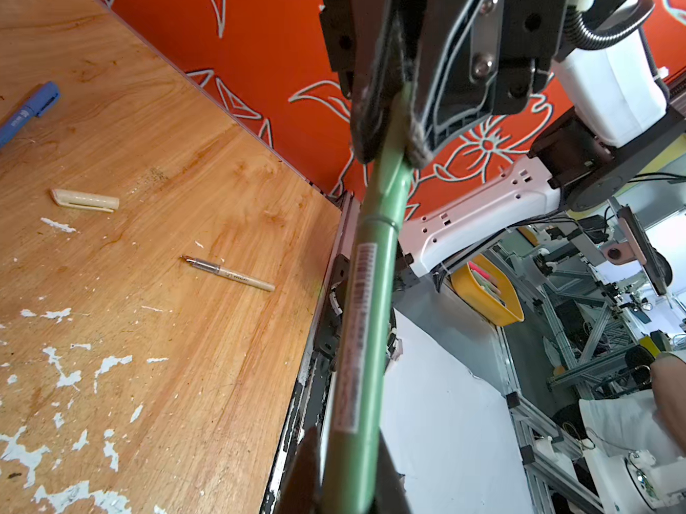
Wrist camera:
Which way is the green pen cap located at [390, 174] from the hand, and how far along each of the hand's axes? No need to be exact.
right 1 centimeter; up 6 centimeters; forward 3 centimeters
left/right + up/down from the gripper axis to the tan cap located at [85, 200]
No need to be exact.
left 26 centimeters; down 3 centimeters
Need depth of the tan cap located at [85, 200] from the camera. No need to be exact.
about 36 centimeters
